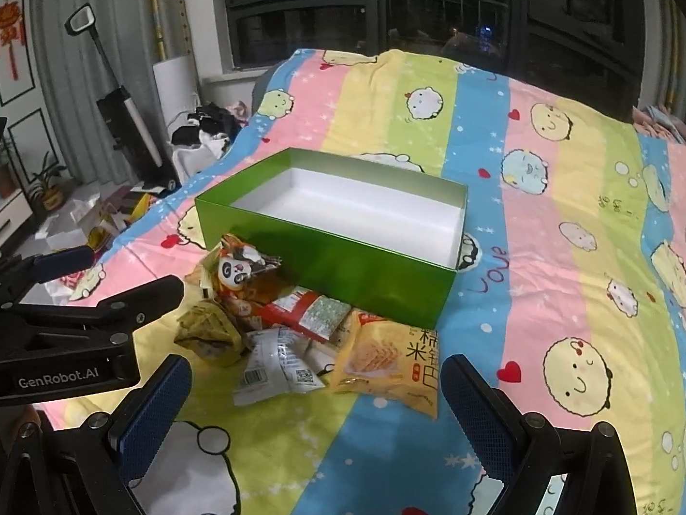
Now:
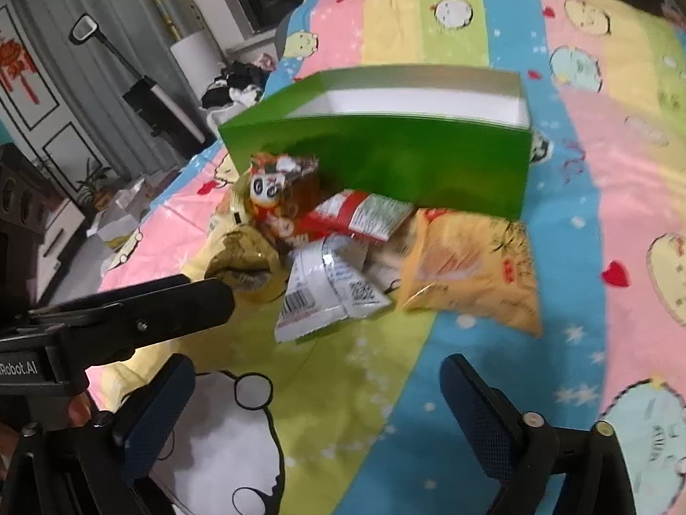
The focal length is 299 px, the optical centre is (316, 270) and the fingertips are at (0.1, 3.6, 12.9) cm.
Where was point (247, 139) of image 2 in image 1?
[219, 216]
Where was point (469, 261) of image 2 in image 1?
[387, 362]
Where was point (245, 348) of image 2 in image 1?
[207, 406]
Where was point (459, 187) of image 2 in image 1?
[390, 297]
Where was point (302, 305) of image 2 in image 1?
[257, 380]
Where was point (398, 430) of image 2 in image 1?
[325, 476]
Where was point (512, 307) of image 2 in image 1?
[416, 397]
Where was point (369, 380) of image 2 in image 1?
[304, 439]
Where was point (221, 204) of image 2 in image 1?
[191, 276]
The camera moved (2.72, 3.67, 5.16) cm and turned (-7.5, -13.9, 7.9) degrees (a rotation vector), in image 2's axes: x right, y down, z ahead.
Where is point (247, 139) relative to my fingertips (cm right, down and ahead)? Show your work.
Same point in image 1: (219, 216)
Lens distortion: too large to triangulate
Depth by eye ≈ 25.4 cm
Right of the camera ≈ -6.4 cm
Down from the camera ≈ -12.1 cm
Offset = (right, down, depth) − fingertips = (-6.4, -12.1, 25.4) − (0.1, 3.6, 12.9) = (-6.5, -15.7, 12.5) cm
Between the fingers? no
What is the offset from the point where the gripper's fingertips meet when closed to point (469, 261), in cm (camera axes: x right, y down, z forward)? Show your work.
Same point in image 1: (387, 362)
Lens distortion: too large to triangulate
Depth by eye ≈ 15.2 cm
Right of the camera ≈ 8.5 cm
Down from the camera ≈ -0.5 cm
Offset = (right, down, depth) − fingertips = (8.5, -0.5, 15.2) − (0.1, 3.6, 12.9) = (8.4, -4.1, 2.3) cm
Between the fingers? no
